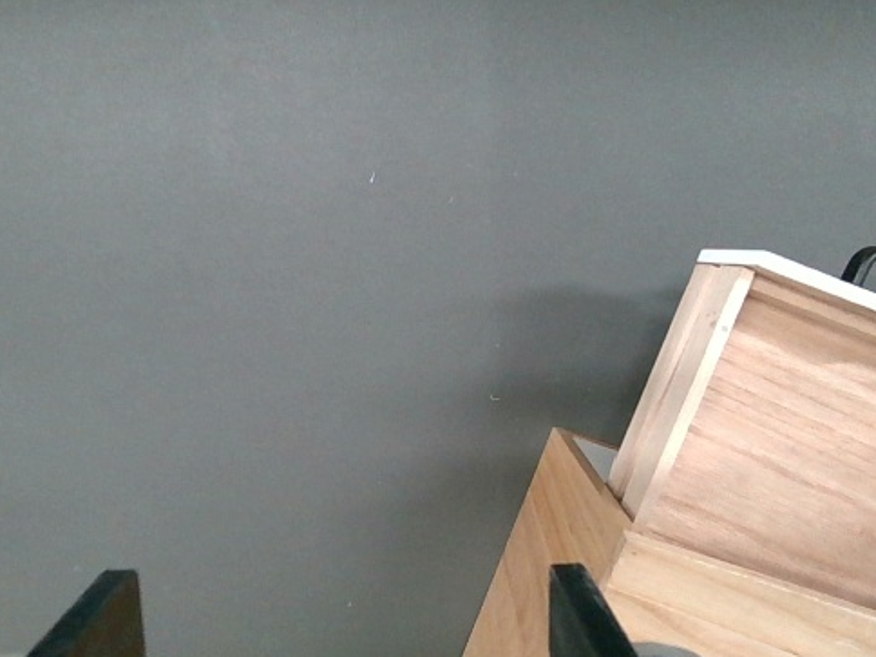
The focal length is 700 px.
In the left-right direction, the black handle is displaced from the claw by 29 centimeters right.
For the jaws to point directly at the black handle, the camera frame direction is up.
The axial distance from the jaws to the black handle is 25 centimeters.
